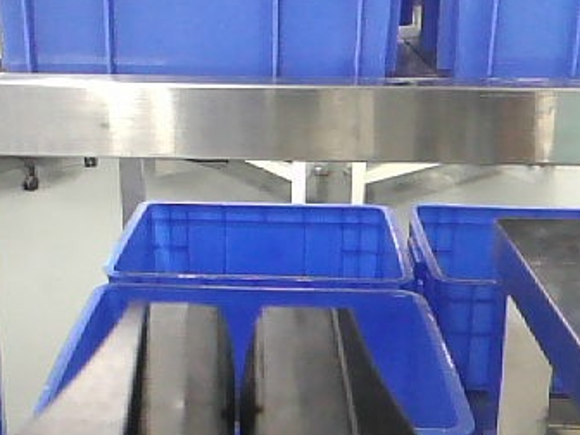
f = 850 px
(1) Tell me the distance between the camera and pixel (97,304).
Solution: 1055 millimeters.
(2) Let me know the depth of pixel (520,311).
Solution: 600 millimeters.
(3) whats closer to the camera pixel (354,392) or pixel (568,30)
Solution: Pixel (354,392).
(4) Of pixel (195,206) and pixel (466,76), which sits deeper in the scene?
Solution: Pixel (195,206).
(5) how far is it pixel (97,304) to pixel (568,30)
Solution: 639 millimeters.
(6) what is distance between pixel (380,259) and pixel (354,392)
Solution: 1356 millimeters.
(7) Please tell me the depth of pixel (380,259) as seen from the camera.
Solution: 1444 millimeters.
